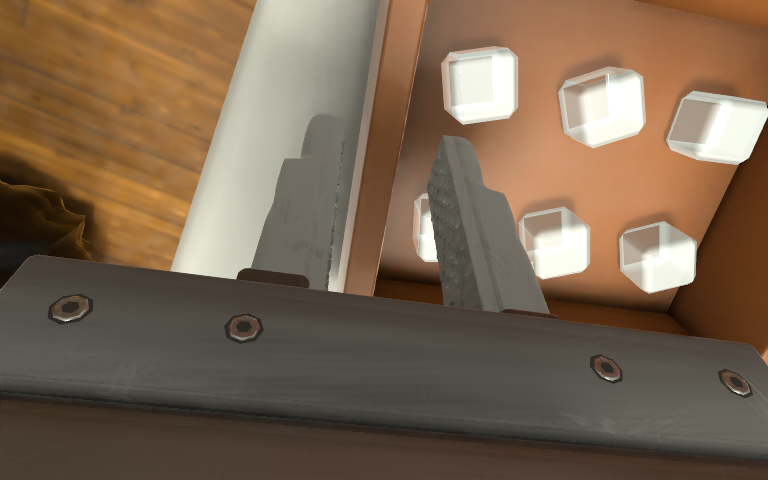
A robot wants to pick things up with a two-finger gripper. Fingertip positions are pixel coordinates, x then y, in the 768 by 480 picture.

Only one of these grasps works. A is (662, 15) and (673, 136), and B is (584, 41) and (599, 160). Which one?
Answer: B

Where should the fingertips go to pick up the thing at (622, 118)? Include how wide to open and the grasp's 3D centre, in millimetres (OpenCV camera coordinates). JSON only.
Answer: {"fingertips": [[537, 121], [648, 86]], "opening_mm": 50, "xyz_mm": [93, -60, 207]}

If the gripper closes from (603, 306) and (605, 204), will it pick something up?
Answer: No

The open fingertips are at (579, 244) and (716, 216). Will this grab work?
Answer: No

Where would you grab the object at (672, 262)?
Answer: [[602, 287], [693, 208]]

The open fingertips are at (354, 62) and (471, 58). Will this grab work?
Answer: No

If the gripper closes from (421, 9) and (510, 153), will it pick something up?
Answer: Yes

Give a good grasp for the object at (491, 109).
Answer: [[416, 88], [530, 78]]

